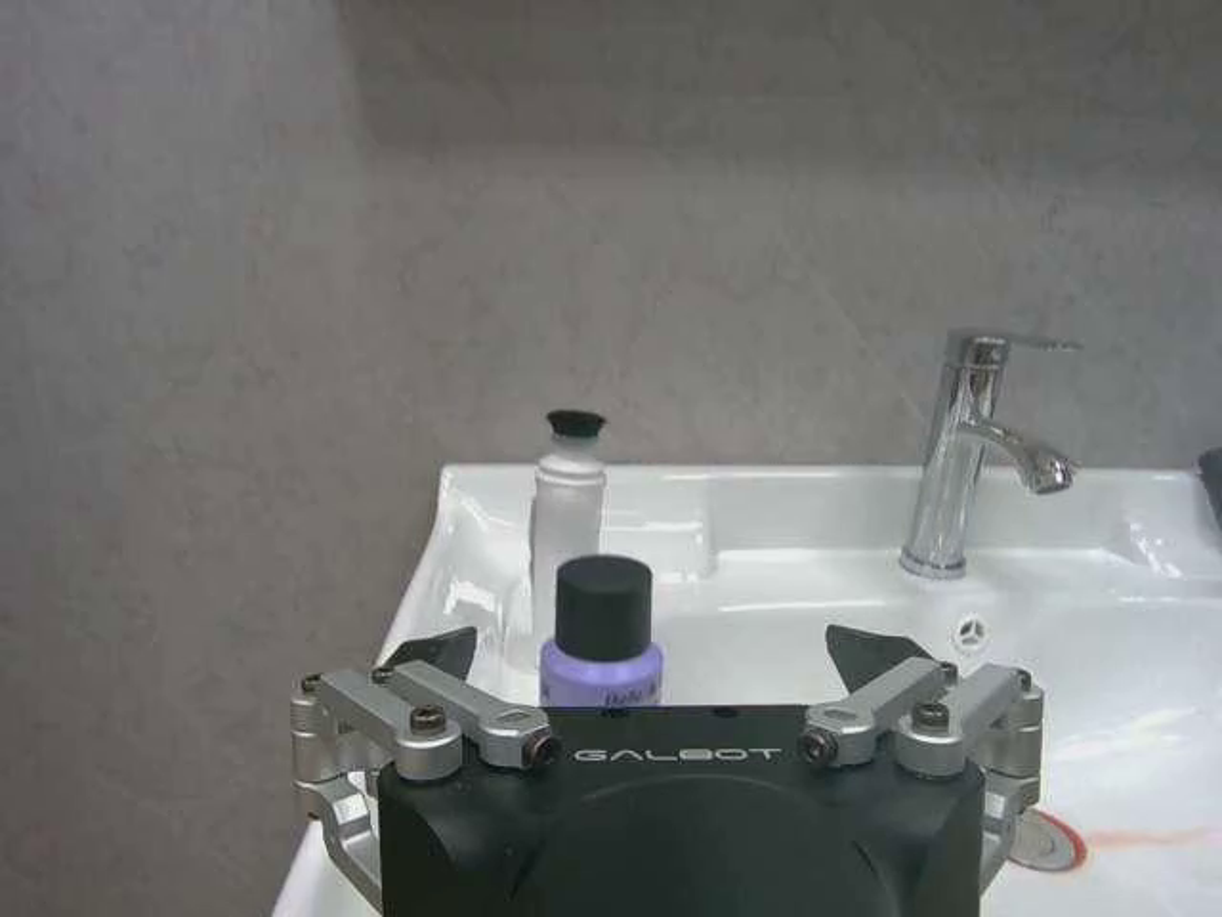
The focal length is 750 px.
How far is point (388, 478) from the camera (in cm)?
59.7
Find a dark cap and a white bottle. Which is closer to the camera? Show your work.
Dark cap: at (604, 591), depth ≈ 24.6 cm
White bottle: at (569, 478), depth ≈ 39.4 cm
Comparison: 24.6 < 39.4
Answer: dark cap
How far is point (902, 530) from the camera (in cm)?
61.6
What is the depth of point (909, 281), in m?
0.599
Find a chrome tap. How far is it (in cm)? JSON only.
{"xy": [961, 430], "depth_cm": 54.3}
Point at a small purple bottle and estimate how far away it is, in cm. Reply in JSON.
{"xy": [600, 660], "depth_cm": 25.0}
